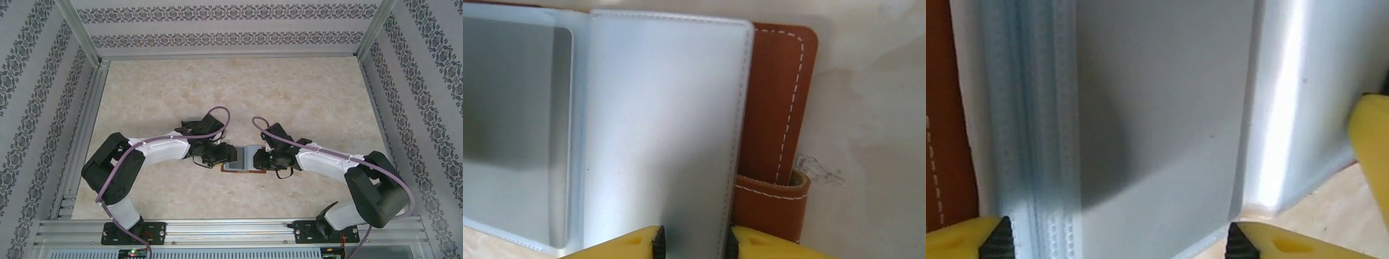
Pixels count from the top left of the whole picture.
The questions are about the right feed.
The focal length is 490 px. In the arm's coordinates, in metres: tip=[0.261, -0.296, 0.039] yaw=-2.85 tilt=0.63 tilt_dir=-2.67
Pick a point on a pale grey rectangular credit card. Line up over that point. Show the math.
Pale grey rectangular credit card: at (1162, 87)
Spot straight below the gripper: (1095, 218)
Error right in the image ≈ 0.017 m
Error up in the image ≈ 0.026 m
Image right, in the arm's axes = (cos(yaw), sin(yaw)) = (cos(-2.85), sin(-2.85)) = (-0.958, -0.287)
Image up, in the arm's axes = (-sin(yaw), cos(yaw)) = (0.287, -0.958)
Move = error right × image right + error up × image up = 0.017 × (-0.958, -0.287) + 0.026 × (0.287, -0.958) = (-0.009, -0.030) m
Target = tip + move = (0.261, -0.296) + (-0.009, -0.030) = (0.252, -0.326) m
Length of the move = √((-0.009)² + (-0.030)²) = 0.031 m
Lined up to begin with (within 0.02 m)? 0.031 ≥ 0.02, so no
